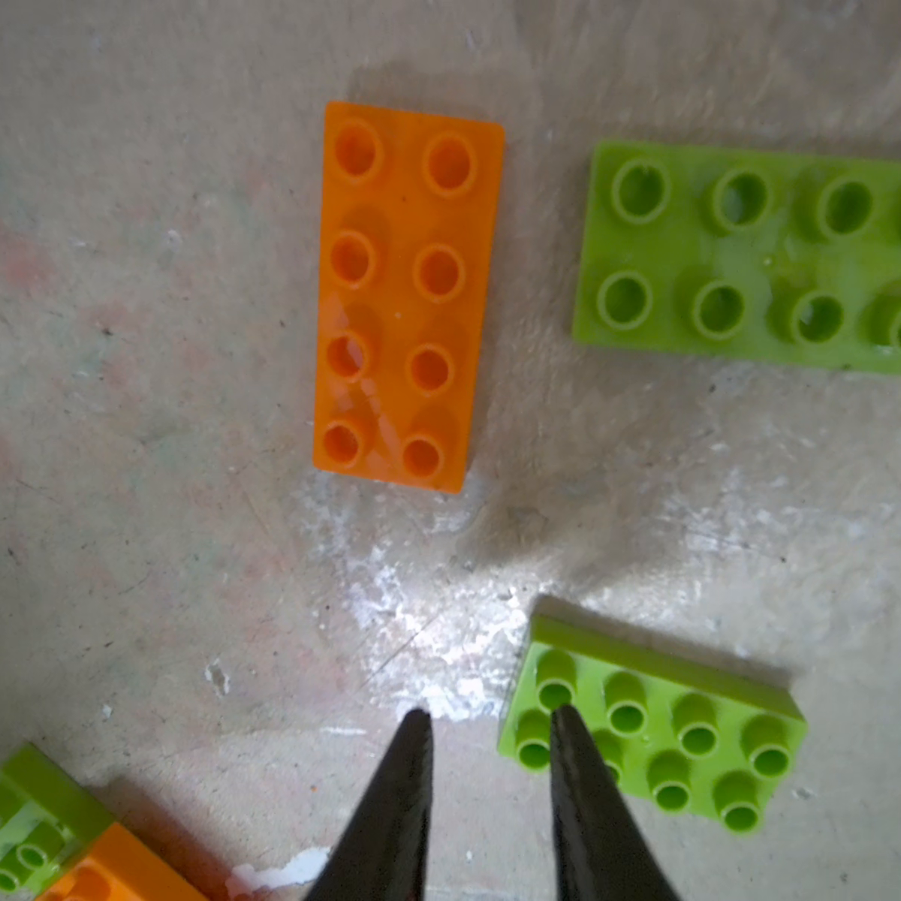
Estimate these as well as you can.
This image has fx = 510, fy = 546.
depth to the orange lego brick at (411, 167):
8.8 cm
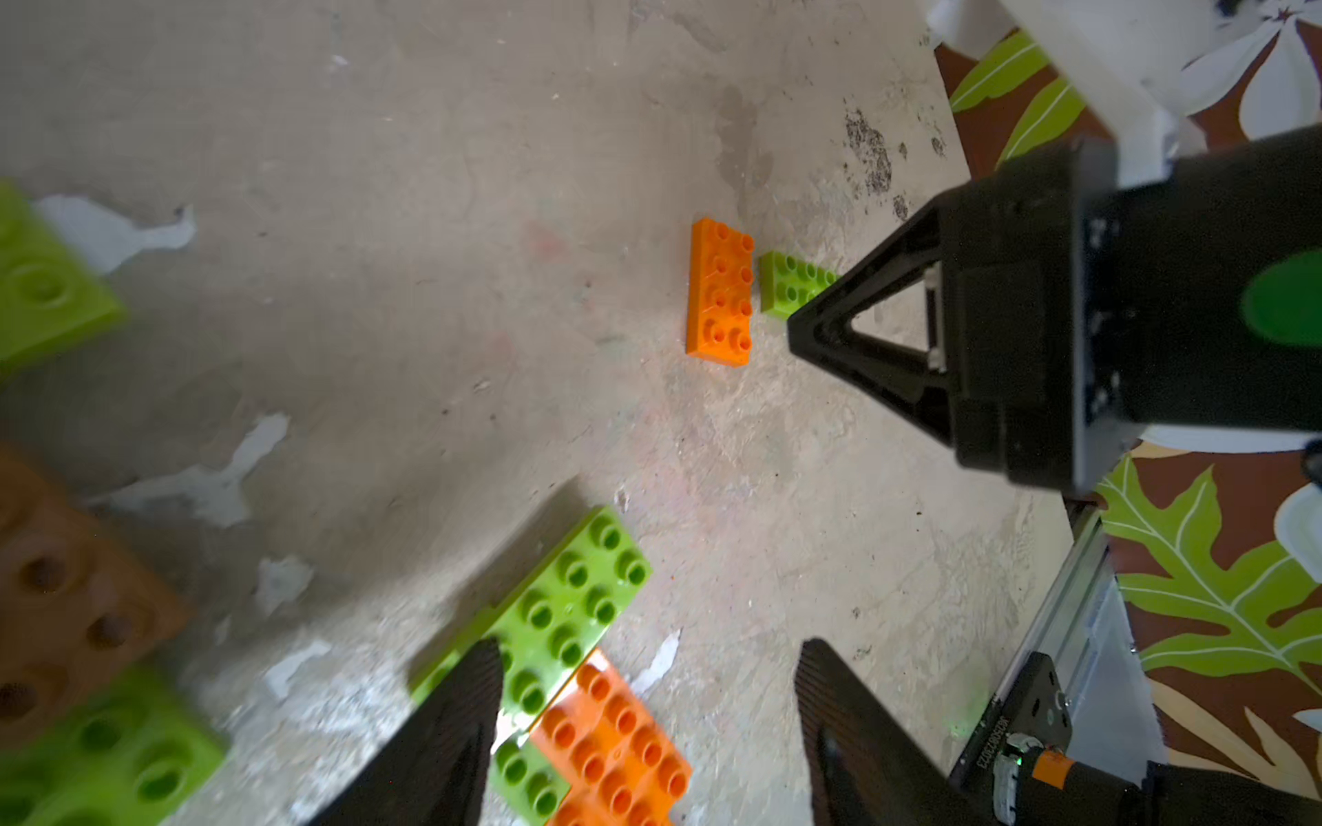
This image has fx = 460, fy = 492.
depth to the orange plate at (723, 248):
22.7 cm
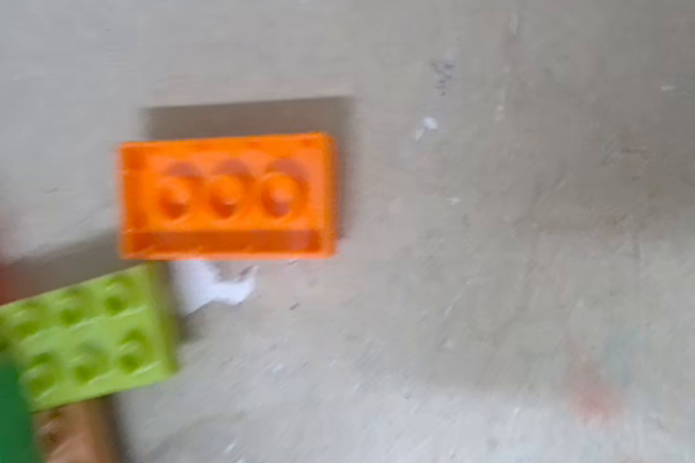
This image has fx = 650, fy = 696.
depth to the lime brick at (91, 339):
19.7 cm
